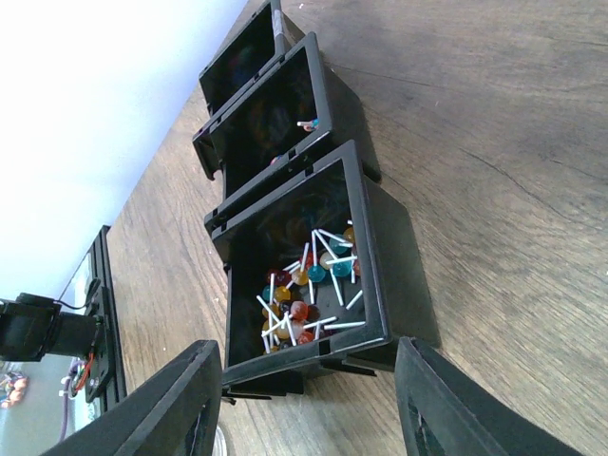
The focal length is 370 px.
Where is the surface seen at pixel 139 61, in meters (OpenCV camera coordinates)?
(-0.307, -0.314, 0.692)

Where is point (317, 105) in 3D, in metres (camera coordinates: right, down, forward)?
(0.011, -0.085, 0.257)

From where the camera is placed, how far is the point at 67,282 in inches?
33.61

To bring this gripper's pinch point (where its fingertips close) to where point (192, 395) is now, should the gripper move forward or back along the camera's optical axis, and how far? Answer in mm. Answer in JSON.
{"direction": "back", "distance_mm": 21}

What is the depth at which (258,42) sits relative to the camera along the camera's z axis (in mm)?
423

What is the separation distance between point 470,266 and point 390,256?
5.7 centimetres

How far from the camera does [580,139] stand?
20.6 centimetres

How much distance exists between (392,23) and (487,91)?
0.151 metres

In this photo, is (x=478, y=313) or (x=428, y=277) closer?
(x=478, y=313)

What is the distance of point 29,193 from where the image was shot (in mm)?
722

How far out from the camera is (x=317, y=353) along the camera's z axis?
0.180m

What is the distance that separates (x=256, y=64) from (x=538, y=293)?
387 mm

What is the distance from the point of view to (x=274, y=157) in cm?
41.1

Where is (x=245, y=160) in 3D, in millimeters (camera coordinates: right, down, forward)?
(-62, -75, 409)

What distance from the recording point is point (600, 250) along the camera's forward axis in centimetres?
18.2

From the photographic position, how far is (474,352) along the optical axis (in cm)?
20.6

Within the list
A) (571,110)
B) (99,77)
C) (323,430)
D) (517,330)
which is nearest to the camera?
(517,330)

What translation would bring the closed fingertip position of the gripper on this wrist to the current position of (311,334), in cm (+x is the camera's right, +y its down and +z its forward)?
(0.5, 4.6, 18.4)

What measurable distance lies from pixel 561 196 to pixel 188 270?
1.312 ft

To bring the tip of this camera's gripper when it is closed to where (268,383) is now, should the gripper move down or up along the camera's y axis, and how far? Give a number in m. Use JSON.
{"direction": "down", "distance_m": 0.068}

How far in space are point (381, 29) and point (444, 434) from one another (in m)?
0.386

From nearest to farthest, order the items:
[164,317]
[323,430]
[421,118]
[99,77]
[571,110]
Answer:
[571,110] → [323,430] → [421,118] → [164,317] → [99,77]

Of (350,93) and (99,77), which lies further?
(99,77)

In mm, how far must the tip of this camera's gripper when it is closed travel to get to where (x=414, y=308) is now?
129

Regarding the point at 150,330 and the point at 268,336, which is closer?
the point at 268,336

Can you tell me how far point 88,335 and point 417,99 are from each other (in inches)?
22.15

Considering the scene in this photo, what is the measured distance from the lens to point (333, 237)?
281mm
